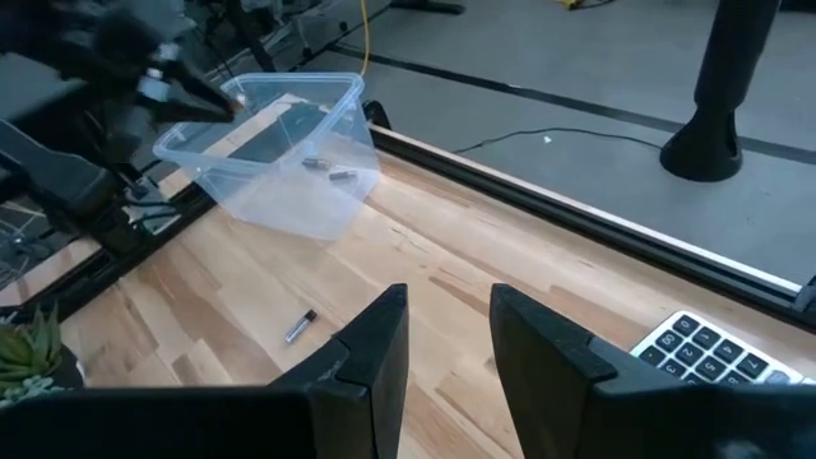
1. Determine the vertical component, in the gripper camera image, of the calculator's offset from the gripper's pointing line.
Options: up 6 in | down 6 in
down 6 in
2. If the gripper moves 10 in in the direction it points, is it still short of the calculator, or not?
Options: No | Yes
No
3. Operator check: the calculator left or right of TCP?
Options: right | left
right
